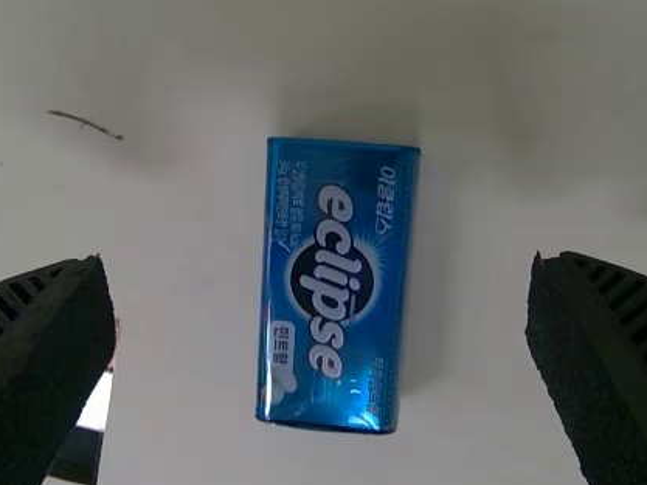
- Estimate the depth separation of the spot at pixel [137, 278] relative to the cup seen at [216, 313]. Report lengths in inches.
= not in this picture
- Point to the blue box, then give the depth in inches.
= [340, 285], 6.2 inches
